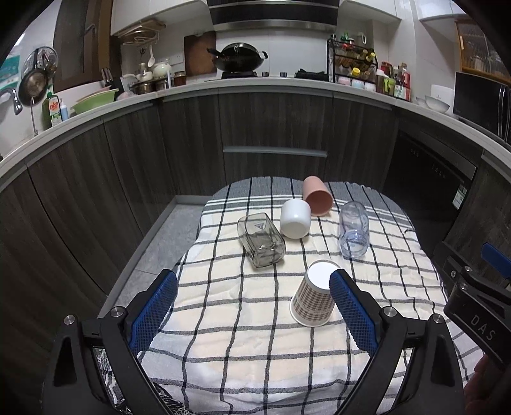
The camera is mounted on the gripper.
Q: Estimate the white cup @ column 295, row 212's real width, not how big it looks in the image.
A: 6.3 cm or so.
Q: The pink cup @ column 315, row 193 and the checked cloth @ column 229, row 349: which is further from the camera?
A: The pink cup is farther.
